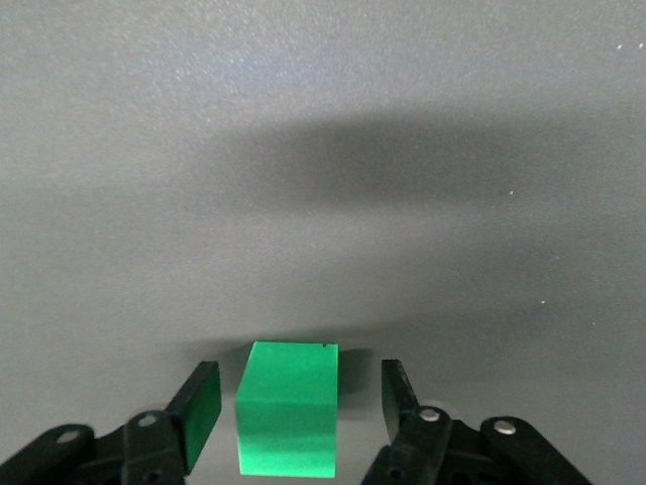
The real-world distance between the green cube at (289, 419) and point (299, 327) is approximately 3.6 cm.
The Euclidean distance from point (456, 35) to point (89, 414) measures 21.0 cm.
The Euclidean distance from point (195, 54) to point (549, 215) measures 13.1 cm.
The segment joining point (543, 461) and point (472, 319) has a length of 6.4 cm.
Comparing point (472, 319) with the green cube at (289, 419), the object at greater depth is point (472, 319).
